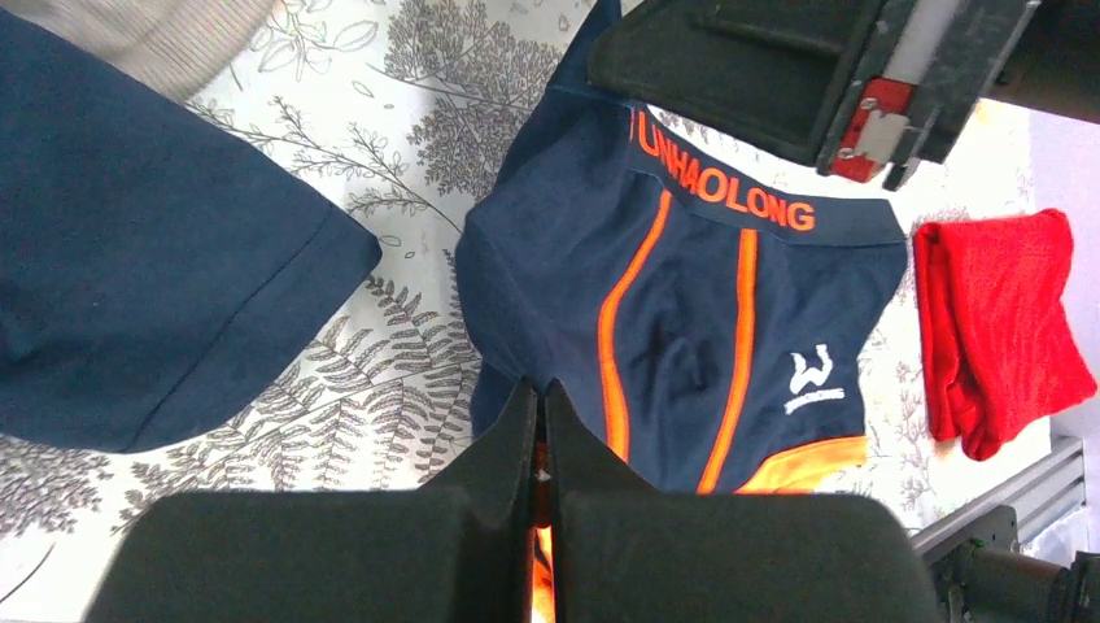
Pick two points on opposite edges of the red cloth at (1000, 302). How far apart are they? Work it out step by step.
Actual span ≈ 18.2 cm
Opposite edges: (990, 220), (1017, 433)
Span in the image = √((1017 - 990)² + (433 - 220)²) = 215 px
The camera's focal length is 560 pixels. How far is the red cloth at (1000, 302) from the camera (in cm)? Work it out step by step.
Distance = focal length × actual span / span in the image = 560 × 18.2 / 215 = 47.4 cm
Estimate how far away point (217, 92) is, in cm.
18.9
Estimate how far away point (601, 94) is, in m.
0.189
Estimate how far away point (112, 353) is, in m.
0.162
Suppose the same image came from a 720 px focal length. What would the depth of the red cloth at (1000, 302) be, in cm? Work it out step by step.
Distance = focal length × actual span / span in the image = 720 × 18.2 / 215 = 60.9 cm
